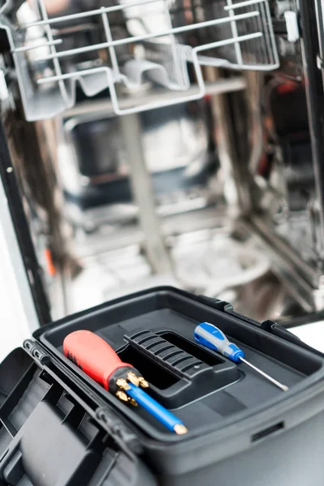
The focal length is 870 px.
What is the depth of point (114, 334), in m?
1.076
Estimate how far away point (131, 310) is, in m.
1.116
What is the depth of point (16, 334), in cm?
121.1
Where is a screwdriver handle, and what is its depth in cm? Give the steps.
Location: (92, 355)
Edges: (67, 335), (113, 372)
Size in the image = sqrt((113 - 67)^2 + (372 - 335)^2) = 59 px
Actual size ≈ 6.5 cm
Depth = focal length * actual size / size in the image = 870 * 6.5 / 59 = 95.8 cm
